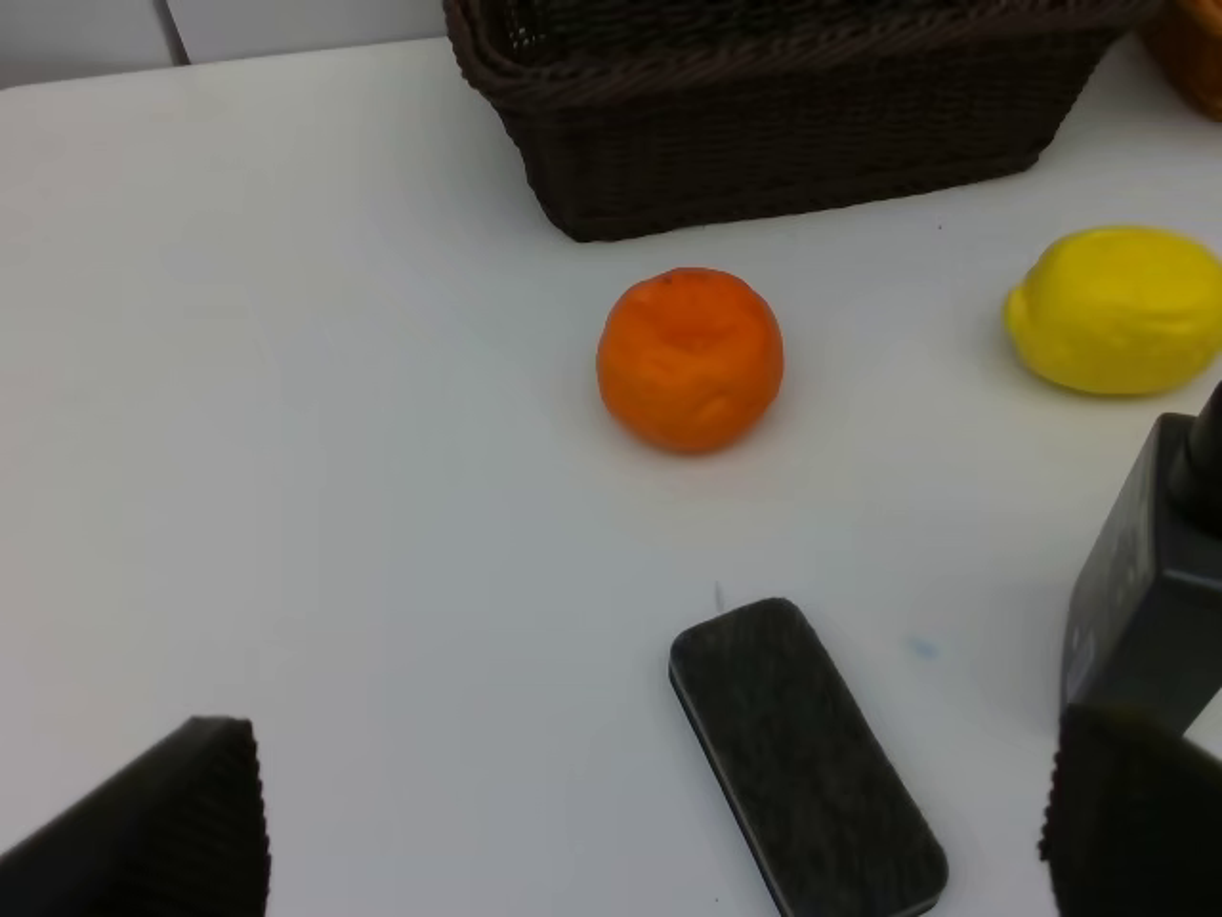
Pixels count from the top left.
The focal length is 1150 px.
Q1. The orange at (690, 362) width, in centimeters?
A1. 8 cm.

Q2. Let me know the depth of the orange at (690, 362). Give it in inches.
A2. 18 in.

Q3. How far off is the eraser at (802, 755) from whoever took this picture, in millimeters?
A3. 399 mm.

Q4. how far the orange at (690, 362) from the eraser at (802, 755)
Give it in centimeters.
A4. 15 cm.

